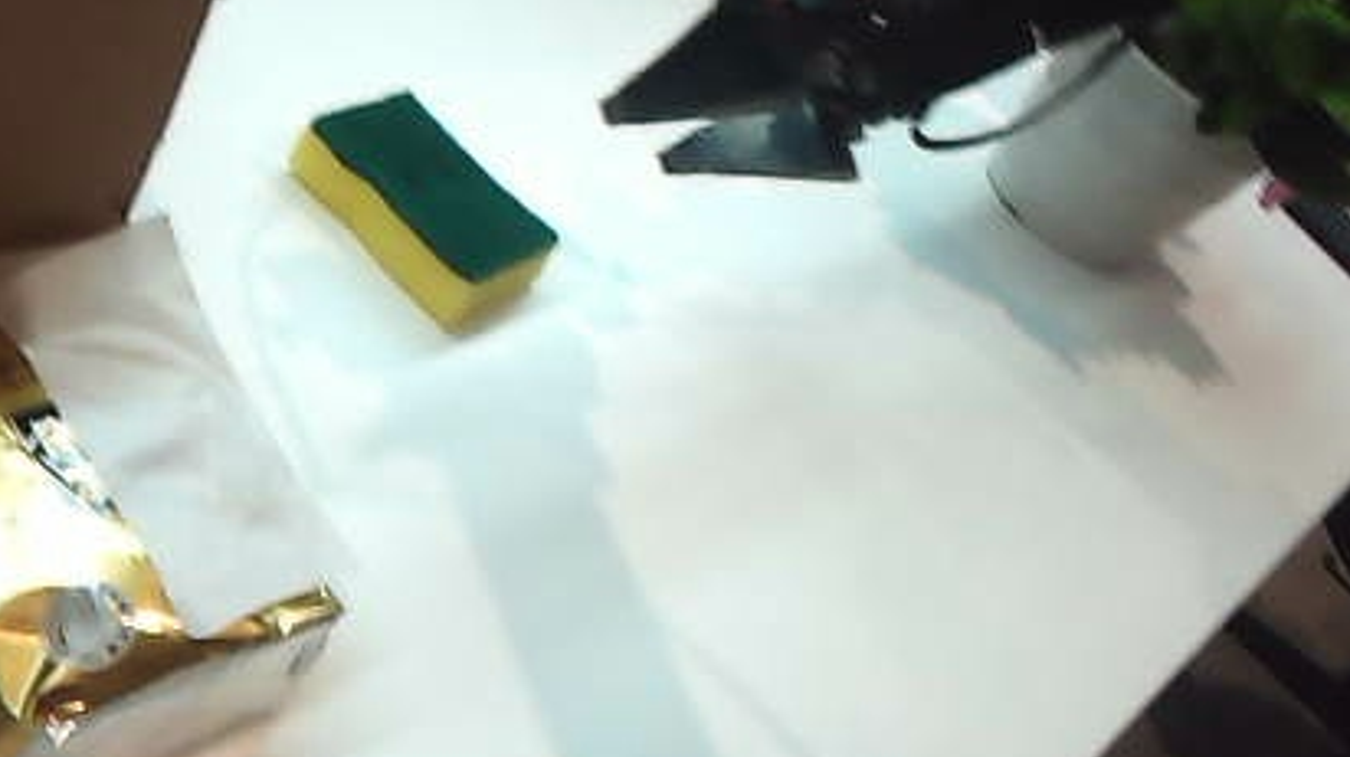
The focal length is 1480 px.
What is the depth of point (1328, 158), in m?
0.837
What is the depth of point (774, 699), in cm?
55.9
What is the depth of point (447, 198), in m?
0.633
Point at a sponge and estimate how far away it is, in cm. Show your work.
Pixel: (391, 172)
Edges: (331, 113), (514, 296)
Span in the image = sqrt((514 - 331)^2 + (296 - 113)^2) = 259 px
Actual span ≈ 11.0 cm
Distance = focal length * actual span / span in the image = 1480 * 11.0 / 259 = 62.9 cm
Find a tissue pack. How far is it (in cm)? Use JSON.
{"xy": [47, 670], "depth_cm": 36.4}
